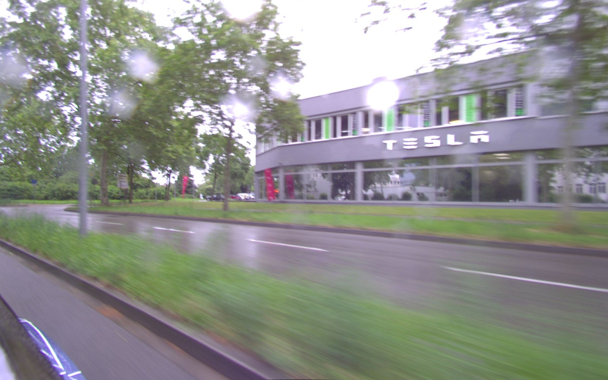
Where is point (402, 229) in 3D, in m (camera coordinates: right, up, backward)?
(3.32, -1.27, -10.19)

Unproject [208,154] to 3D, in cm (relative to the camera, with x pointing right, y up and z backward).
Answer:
(-1244, 456, -4315)

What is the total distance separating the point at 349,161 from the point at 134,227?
14.6 metres

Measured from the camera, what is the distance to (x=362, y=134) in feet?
75.2

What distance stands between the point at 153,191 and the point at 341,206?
50.9 meters

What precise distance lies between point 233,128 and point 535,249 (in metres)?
19.2

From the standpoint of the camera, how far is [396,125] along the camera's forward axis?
70.6 ft

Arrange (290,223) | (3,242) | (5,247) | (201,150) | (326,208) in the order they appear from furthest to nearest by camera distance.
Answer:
(201,150)
(326,208)
(290,223)
(3,242)
(5,247)

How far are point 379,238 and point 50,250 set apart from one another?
872cm

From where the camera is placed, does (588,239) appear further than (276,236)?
No

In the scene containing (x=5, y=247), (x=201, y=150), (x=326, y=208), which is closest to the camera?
(x=5, y=247)

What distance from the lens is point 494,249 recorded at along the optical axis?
26.9 ft

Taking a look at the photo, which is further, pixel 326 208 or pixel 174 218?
pixel 326 208

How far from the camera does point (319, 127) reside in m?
29.8

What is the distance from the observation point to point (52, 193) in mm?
56300

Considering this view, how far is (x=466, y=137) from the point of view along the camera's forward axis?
1863 cm

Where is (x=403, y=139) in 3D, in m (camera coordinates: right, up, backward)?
(6.91, 3.19, -20.87)

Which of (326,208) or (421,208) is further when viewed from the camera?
(326,208)

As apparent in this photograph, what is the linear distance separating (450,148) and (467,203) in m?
3.35

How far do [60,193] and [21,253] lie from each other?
5993 cm

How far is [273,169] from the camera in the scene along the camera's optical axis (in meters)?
28.3

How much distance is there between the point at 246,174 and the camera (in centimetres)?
4910

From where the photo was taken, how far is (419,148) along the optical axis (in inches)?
798
